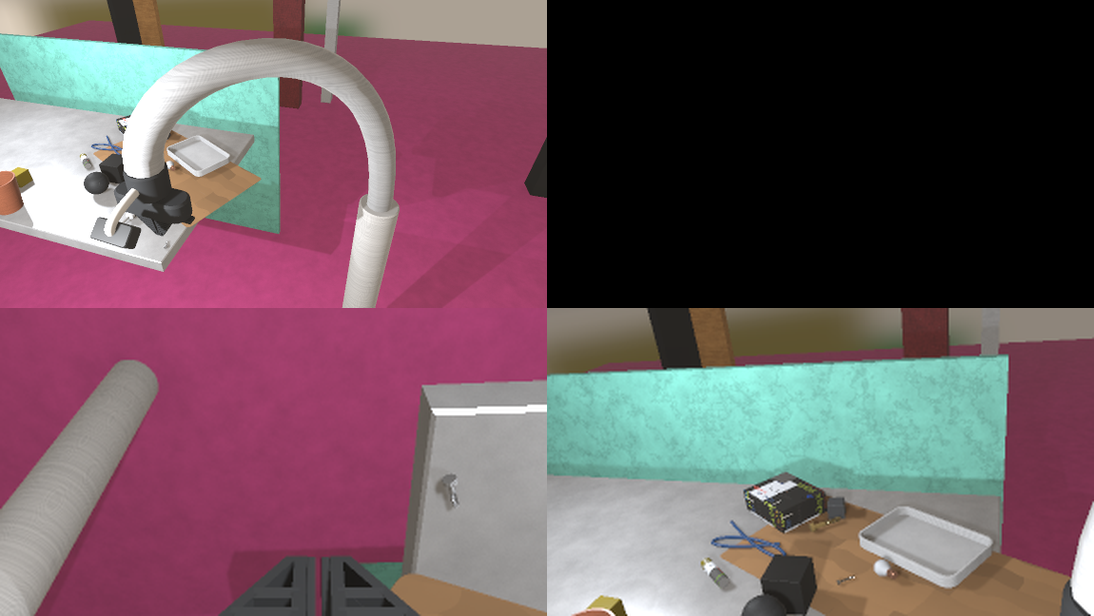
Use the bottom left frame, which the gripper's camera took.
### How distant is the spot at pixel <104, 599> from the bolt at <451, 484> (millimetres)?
1284 mm

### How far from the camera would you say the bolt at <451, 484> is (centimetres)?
22.8 cm

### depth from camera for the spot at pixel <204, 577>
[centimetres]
126.9 cm

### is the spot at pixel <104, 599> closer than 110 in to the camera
yes

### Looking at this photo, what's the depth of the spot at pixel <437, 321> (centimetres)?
88.1 cm

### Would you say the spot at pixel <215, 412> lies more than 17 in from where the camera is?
yes

